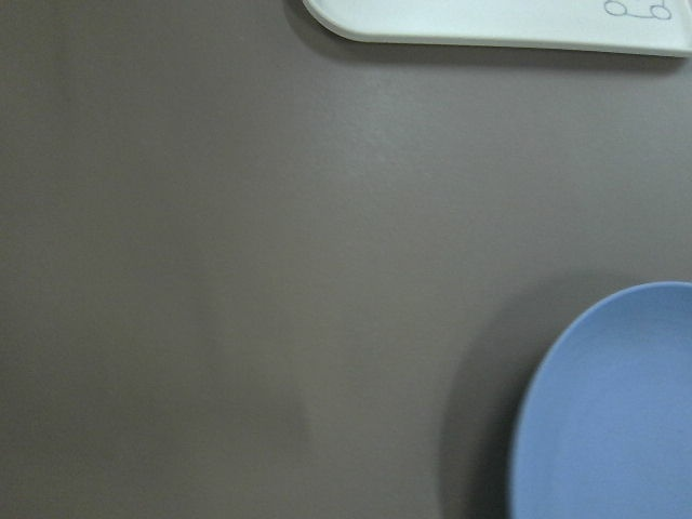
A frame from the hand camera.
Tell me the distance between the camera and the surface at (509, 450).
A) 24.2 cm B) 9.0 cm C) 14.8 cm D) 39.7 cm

A

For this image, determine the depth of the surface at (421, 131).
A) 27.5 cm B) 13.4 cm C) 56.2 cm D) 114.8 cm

A

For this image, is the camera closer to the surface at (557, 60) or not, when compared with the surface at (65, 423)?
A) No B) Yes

A

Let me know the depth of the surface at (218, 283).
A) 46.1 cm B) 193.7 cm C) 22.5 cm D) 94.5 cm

C

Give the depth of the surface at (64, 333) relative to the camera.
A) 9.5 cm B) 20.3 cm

B

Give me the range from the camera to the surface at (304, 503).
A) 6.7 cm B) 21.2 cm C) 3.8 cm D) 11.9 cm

B

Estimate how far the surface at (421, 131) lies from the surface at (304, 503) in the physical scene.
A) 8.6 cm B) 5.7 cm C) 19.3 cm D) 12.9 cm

C

